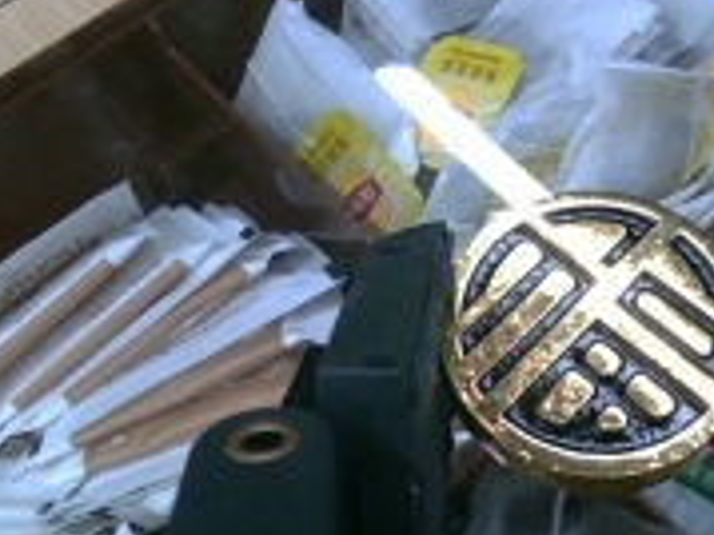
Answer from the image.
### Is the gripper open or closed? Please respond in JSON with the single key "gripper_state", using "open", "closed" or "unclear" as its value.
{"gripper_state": "unclear"}

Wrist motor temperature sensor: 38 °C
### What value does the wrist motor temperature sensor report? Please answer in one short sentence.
The wrist motor temperature sensor reports 38 °C.

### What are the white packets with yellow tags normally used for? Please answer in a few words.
Making tea

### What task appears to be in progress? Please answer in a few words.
Possibly handling a round gold object

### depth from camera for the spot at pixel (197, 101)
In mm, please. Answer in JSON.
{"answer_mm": 207}

